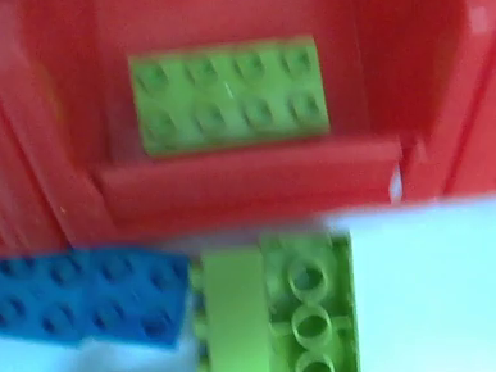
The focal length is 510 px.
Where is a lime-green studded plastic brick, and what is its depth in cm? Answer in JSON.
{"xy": [251, 93], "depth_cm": 17.0}
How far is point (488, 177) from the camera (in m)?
0.16
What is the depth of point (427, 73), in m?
0.14
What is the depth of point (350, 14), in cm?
19.6
